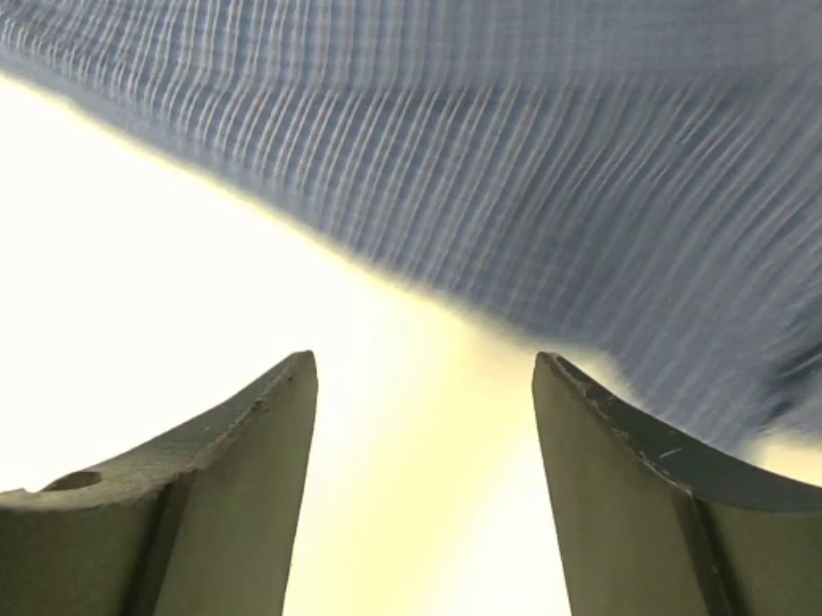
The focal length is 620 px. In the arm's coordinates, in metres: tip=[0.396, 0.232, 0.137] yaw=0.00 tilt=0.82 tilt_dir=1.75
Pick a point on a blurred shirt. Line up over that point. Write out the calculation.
Blurred shirt: at (550, 98)
Spot straight below the gripper: (479, 308)
Error right in the picture ~ 0.028 m
Error up in the picture ~ 0.082 m
Picture right, in the arm's axes = (cos(yaw), sin(yaw)) = (cos(0.00), sin(0.00)) = (1.000, 0.000)
Picture up, in the arm's axes = (-sin(yaw), cos(yaw)) = (0.000, 1.000)
Move = error right * picture right + error up * picture up = 0.028 * (1.000, 0.000) + 0.082 * (0.000, 1.000) = (0.028, 0.082) m
Target = tip + move = (0.396, 0.232) + (0.028, 0.082) = (0.424, 0.314) m
Distance to move = sqrt(0.028**2 + 0.082**2) = 0.087 m
Lined up already (within 0.02 m)? 0.087 >= 0.02, so no
